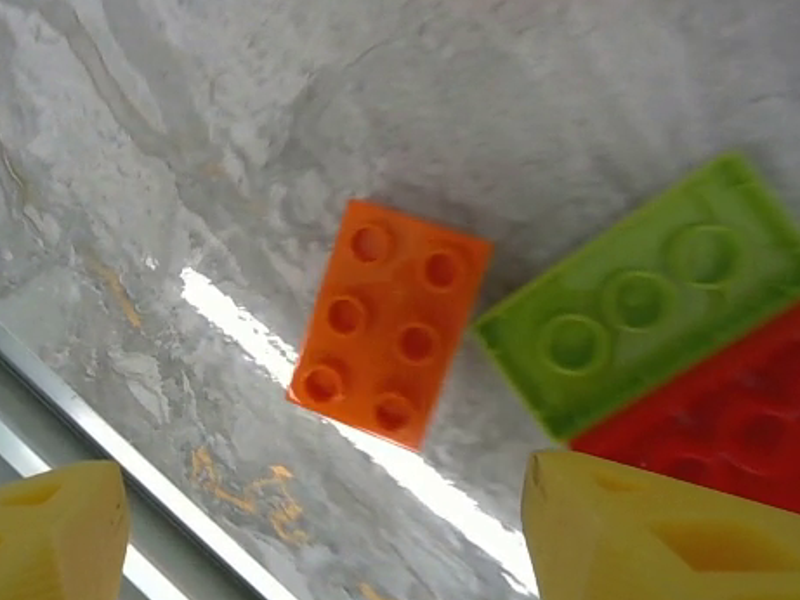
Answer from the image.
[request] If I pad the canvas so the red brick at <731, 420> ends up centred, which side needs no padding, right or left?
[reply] left
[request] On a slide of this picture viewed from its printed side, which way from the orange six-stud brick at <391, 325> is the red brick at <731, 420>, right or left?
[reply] right
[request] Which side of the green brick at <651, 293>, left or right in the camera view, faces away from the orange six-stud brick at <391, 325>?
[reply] right
